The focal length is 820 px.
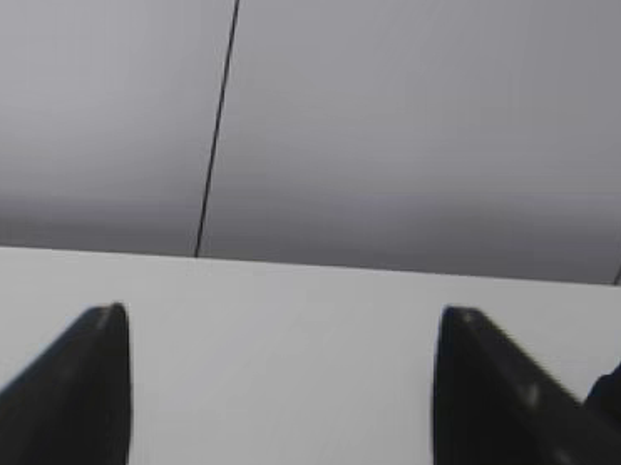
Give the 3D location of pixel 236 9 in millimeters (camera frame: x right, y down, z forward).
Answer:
(-55, -166, 596)

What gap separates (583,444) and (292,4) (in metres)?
0.55

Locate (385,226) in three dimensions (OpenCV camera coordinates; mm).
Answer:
(66, -6, 728)

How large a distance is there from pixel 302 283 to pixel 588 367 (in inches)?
8.46

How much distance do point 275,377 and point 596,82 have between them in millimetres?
350

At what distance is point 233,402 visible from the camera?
531 millimetres

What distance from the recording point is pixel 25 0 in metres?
0.57

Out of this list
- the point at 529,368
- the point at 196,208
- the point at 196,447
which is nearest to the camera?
the point at 529,368

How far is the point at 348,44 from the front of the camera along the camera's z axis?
623 millimetres

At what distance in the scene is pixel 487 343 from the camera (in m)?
0.11

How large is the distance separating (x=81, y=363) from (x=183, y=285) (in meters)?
0.52

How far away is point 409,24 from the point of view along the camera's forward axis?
619 millimetres

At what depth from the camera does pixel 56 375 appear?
95 millimetres

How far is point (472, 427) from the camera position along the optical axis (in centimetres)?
10.4

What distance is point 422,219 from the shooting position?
0.73 m

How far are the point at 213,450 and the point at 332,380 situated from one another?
99mm

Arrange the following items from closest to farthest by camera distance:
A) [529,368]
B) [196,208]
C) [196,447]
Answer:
[529,368]
[196,447]
[196,208]

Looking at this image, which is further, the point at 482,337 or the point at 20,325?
the point at 20,325

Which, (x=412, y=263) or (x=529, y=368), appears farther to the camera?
(x=412, y=263)

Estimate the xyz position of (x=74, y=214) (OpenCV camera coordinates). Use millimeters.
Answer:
(-197, -14, 680)

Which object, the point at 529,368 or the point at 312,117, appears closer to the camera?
the point at 529,368

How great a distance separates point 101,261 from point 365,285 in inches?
8.02

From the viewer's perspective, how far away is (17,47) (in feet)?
1.94
